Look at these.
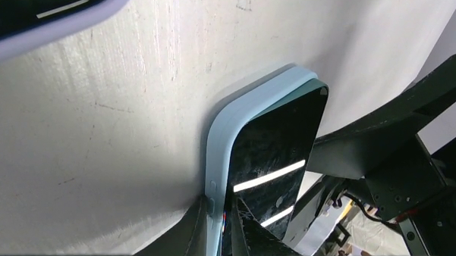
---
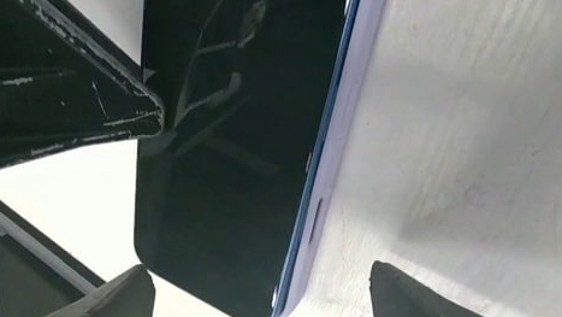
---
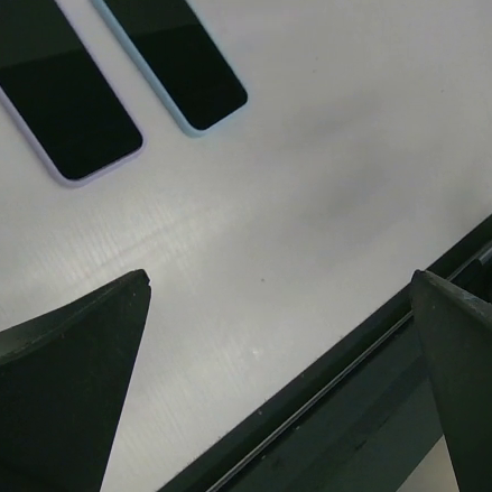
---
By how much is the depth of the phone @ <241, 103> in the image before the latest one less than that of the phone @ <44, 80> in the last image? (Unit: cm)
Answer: 16.0 cm
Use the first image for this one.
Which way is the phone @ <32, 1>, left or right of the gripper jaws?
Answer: left
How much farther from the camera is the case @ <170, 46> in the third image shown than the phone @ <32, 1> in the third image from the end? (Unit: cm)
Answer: 33.2 cm
